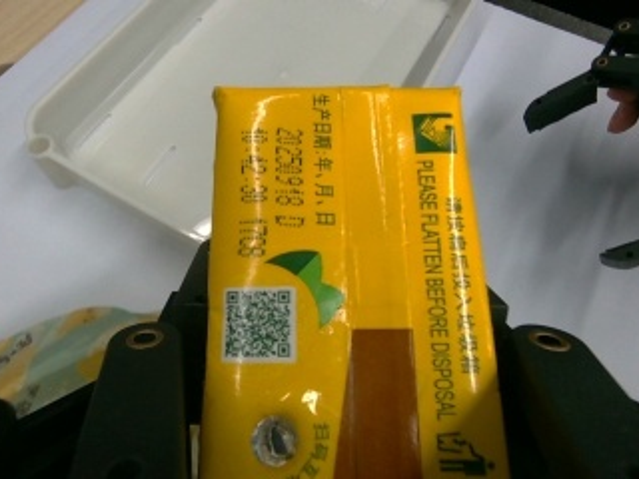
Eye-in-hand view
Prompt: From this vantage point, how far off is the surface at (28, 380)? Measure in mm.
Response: 140 mm.

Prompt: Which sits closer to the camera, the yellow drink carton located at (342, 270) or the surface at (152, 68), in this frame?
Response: The yellow drink carton located at (342, 270).

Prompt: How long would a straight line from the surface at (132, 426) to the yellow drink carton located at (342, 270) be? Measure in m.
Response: 0.040 m.

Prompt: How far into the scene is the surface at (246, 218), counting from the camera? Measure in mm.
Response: 75 mm.

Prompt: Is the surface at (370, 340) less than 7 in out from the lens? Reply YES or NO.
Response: YES.

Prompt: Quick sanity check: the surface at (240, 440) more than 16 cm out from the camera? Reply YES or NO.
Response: NO.

